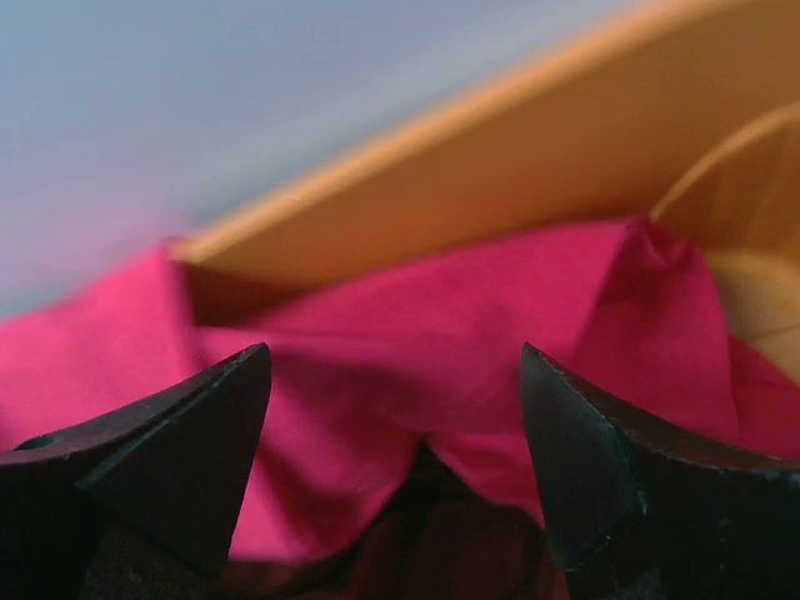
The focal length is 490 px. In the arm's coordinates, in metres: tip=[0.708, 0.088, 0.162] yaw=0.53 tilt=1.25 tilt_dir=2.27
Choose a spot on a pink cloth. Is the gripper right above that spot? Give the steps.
Pink cloth: pixel (398, 356)
Spot straight below the gripper: (392, 358)
Gap right in the image ~ 0.001 m
Gap up in the image ~ 0.000 m
Image right, in the arm's axes = (cos(yaw), sin(yaw)) = (cos(0.53), sin(0.53)) = (0.863, 0.506)
Image up, in the arm's axes = (-sin(yaw), cos(yaw)) = (-0.506, 0.863)
Move = gap right * image right + gap up * image up = 0.001 * (0.863, 0.506) + 0.000 * (-0.506, 0.863) = (0.001, 0.001) m
Goal = tip + move = (0.708, 0.088) + (0.001, 0.001) = (0.709, 0.089) m
Distance to move = sqrt(0.001**2 + 0.001**2) = 0.001 m
Lined up (within 0.02 m)? 0.001 < 0.02, so yes
